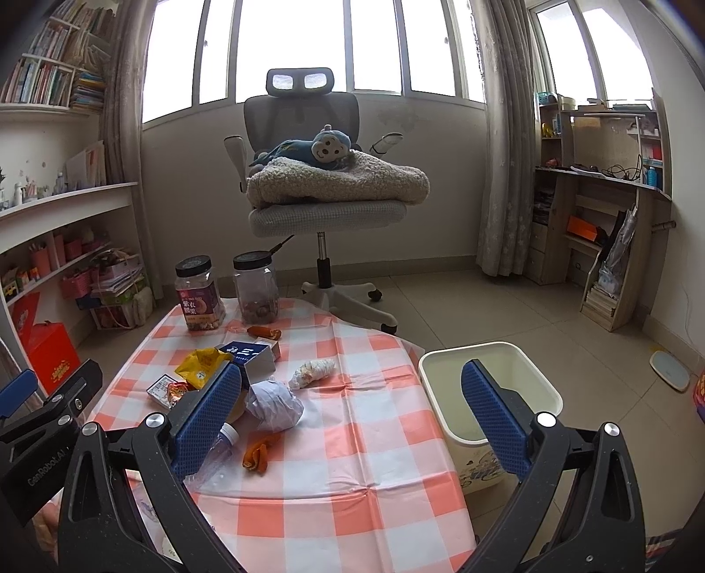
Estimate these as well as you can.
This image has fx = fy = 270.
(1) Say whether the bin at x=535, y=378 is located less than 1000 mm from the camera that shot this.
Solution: yes
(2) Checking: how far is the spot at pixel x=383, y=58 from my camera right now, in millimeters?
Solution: I'd say 1165 mm.
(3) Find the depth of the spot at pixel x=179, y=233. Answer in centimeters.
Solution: Its depth is about 130.9 cm.
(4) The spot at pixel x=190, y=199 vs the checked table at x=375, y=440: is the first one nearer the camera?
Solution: no
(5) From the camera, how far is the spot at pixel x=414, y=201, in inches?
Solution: It's about 33.0 in away.
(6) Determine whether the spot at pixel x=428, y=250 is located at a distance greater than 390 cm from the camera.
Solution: no
